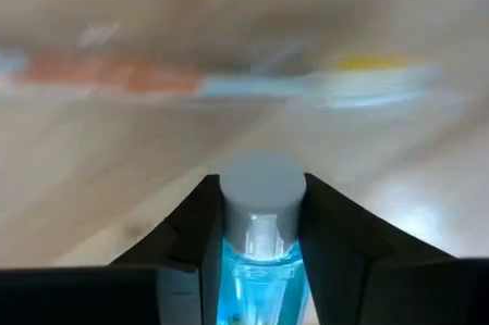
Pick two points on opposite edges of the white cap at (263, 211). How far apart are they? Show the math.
Physical size ~ 2.9 cm
Opposite edges: (263, 152), (263, 260)
Apparent size = 260 - 152 = 108 px
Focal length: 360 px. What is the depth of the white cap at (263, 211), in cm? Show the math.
Depth = focal length * physical size / apparent size = 360 * 2.9 / 108 = 9.7 cm
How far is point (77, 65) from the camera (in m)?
0.113
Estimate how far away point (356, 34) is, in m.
0.117
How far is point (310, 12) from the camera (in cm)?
11.2
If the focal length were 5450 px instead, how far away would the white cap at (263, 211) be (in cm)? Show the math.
Depth = focal length * physical size / apparent size = 5450 * 2.9 / 108 = 146.3 cm
